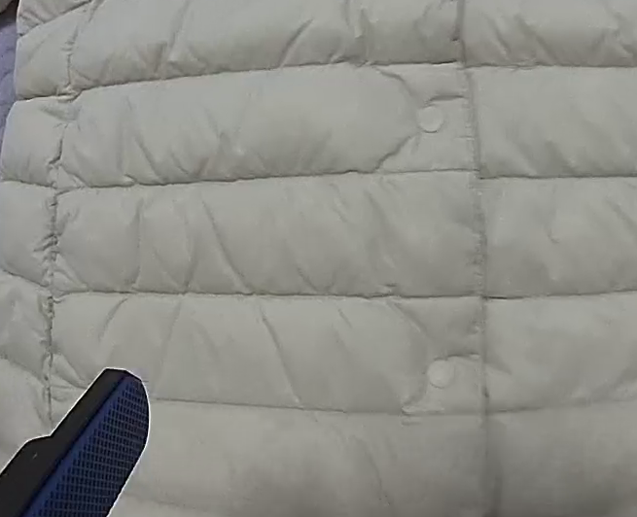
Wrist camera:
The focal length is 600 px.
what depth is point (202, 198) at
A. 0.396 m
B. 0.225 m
B. 0.225 m
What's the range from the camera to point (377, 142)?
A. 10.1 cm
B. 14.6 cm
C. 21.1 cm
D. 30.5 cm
C. 21.1 cm
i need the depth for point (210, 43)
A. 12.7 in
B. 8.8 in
B. 8.8 in
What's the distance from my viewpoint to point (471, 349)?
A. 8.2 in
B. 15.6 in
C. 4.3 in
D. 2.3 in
A. 8.2 in
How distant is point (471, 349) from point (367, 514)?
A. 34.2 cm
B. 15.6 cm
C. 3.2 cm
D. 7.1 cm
D. 7.1 cm
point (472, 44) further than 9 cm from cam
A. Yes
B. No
A. Yes
